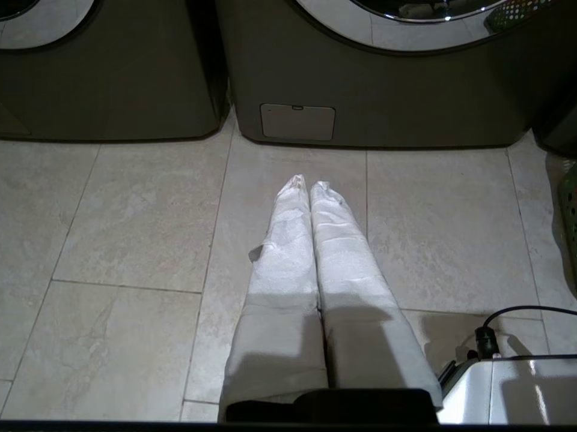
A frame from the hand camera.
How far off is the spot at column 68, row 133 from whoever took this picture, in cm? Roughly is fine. 93 cm
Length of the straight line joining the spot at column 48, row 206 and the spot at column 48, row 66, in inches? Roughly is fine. 13 in
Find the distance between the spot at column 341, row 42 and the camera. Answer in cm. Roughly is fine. 69 cm
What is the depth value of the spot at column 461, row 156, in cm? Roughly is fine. 95 cm
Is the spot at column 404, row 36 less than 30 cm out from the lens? No
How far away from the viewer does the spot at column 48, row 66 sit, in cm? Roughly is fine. 75 cm
